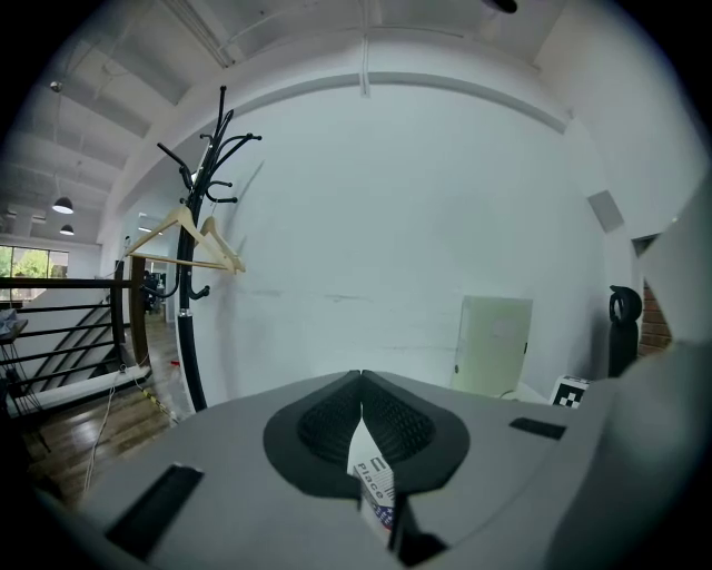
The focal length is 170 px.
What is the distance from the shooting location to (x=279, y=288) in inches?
22.30

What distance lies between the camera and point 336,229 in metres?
0.544

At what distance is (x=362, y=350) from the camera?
52.2 centimetres

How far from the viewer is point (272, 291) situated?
0.571 meters

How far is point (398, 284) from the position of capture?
0.513 m

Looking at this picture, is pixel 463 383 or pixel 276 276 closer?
pixel 463 383

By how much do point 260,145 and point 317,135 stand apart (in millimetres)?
301

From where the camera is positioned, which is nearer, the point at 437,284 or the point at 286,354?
the point at 437,284

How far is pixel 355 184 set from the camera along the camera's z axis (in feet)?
1.771

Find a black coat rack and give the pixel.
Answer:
(187, 247)

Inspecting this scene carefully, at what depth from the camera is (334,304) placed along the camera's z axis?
538mm

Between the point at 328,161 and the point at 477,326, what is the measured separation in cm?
77.2

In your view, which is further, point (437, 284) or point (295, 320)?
point (295, 320)

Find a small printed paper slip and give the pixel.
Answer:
(375, 480)

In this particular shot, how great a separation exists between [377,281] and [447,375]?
39.1 centimetres

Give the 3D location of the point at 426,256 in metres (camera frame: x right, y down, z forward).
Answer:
(0.214, -0.093, 0.505)

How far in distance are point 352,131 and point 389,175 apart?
28.1cm

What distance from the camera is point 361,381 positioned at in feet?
0.327

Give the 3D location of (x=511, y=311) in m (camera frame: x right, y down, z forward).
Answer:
(0.474, 0.078, 0.416)
